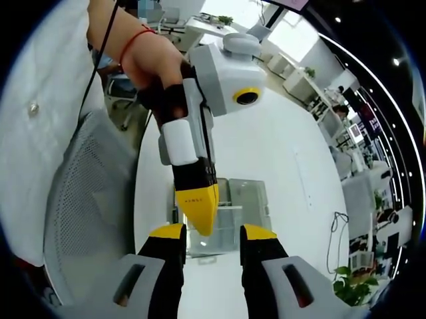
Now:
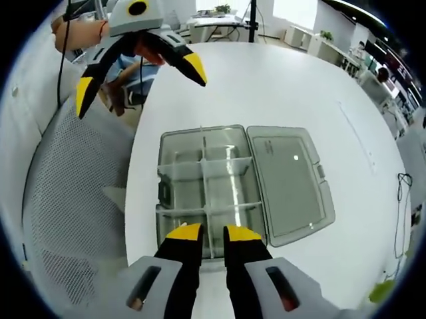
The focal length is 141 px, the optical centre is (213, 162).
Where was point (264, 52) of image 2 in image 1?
hidden
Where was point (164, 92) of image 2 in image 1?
hidden
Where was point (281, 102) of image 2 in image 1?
[251, 153]
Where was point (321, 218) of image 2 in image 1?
hidden
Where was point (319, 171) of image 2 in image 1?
[266, 210]
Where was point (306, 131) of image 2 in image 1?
[263, 183]
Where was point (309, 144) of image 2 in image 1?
[263, 192]
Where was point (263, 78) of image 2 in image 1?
[243, 125]
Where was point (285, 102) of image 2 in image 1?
[254, 153]
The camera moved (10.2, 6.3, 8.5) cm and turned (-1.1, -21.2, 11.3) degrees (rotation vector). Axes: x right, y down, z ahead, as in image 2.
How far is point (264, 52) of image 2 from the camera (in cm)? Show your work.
Match in image 1: hidden, so can't triangulate
Estimated depth ≈ 43.7 cm
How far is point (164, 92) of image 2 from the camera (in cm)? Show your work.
Match in image 1: hidden, so can't triangulate
Estimated depth ≈ 30.9 cm
